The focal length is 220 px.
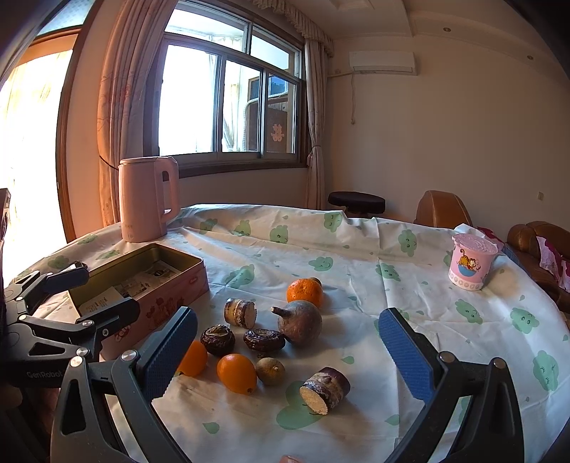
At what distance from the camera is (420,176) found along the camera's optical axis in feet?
6.591

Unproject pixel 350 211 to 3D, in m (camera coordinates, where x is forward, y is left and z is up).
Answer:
(2.135, -0.635, 0.348)

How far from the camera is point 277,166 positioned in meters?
2.010

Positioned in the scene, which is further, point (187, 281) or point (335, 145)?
point (335, 145)

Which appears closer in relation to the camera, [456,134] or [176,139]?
[176,139]

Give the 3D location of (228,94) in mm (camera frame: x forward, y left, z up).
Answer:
(1435, 485, 1242)

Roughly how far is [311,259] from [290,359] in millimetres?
239

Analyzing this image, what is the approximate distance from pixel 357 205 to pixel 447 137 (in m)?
1.342

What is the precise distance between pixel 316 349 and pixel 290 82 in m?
2.559

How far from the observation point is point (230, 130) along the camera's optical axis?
1.586m

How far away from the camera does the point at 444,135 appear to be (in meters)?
1.690

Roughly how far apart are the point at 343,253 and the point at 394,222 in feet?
0.508

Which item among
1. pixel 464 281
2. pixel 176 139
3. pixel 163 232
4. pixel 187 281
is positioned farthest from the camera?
pixel 176 139

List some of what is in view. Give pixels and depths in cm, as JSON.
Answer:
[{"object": "clustered round orange fruits", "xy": [237, 373], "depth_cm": 15.7}]

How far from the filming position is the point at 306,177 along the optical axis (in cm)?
244.6

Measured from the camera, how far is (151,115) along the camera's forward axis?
36.63 inches

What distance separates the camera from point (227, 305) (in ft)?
0.783

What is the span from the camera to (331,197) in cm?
215.7
